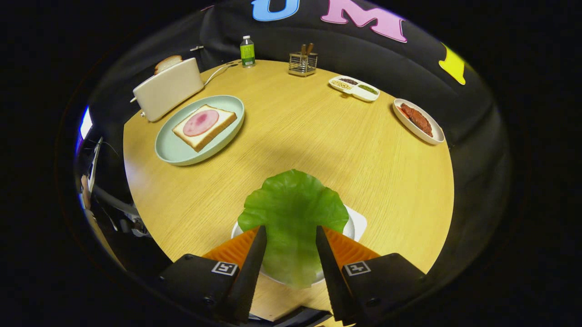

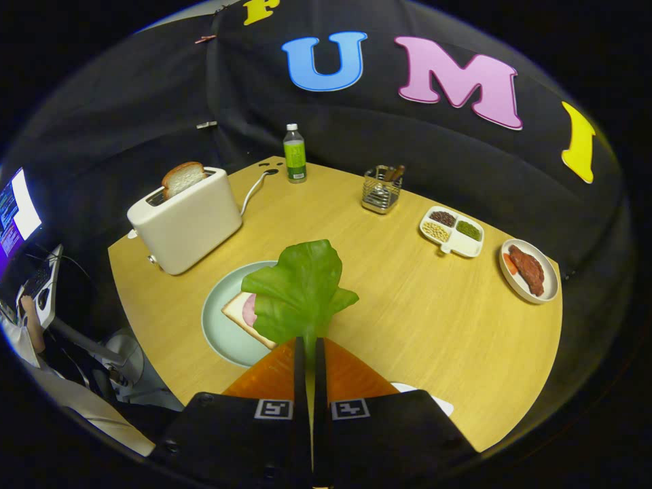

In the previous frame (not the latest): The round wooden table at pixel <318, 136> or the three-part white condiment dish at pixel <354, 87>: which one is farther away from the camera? Given the round wooden table at pixel <318, 136> and the three-part white condiment dish at pixel <354, 87>, the farther one from the lens is the three-part white condiment dish.
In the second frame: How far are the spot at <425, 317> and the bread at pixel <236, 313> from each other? The distance of the spot at <425, 317> from the bread at pixel <236, 313> is about 28.8 centimeters.
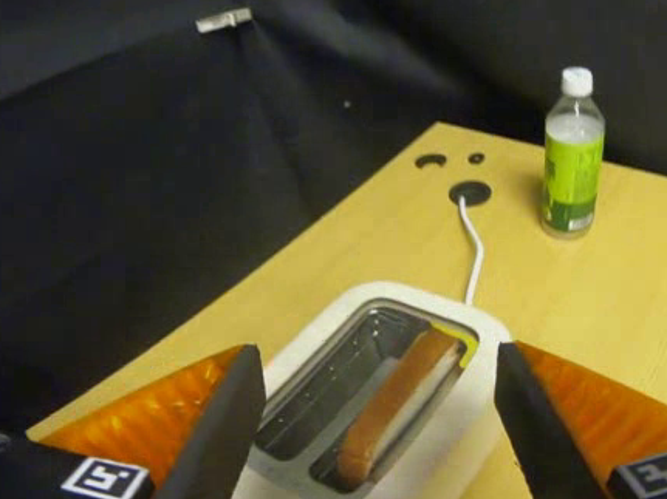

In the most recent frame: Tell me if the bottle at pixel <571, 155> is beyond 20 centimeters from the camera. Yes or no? Yes
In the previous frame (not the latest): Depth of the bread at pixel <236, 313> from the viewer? The bread at pixel <236, 313> is at a depth of 28.3 centimeters.
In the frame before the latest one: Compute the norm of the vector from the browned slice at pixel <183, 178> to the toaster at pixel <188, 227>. The Euclidean distance from the browned slice at pixel <183, 178> to the toaster at pixel <188, 227> measures 10.9 centimeters.
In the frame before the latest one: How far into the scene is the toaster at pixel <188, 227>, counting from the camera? The depth of the toaster at pixel <188, 227> is 36.4 centimeters.
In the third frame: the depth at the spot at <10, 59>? The range from the camera to the spot at <10, 59> is 61.0 centimeters.
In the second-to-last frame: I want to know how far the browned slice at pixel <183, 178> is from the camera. As far as I can tell, the browned slice at pixel <183, 178> is 33.6 centimeters from the camera.
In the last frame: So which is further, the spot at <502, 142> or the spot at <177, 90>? Ranking the spot at <502, 142> and the spot at <177, 90> by depth, the farther comes out as the spot at <177, 90>.
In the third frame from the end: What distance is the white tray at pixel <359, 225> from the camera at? From where the picture was taken, the white tray at pixel <359, 225> is about 17.8 centimeters away.
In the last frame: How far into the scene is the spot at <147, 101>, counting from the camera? Seen from the camera, the spot at <147, 101> lies at a depth of 80.1 centimeters.
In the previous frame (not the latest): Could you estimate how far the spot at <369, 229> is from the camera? The image puts the spot at <369, 229> at a depth of 48.6 centimeters.
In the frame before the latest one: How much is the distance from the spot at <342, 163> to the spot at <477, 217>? The distance from the spot at <342, 163> to the spot at <477, 217> is 49.9 centimeters.
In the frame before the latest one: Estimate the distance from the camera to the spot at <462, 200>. The distance from the camera to the spot at <462, 200> comes out to 56.8 centimeters.
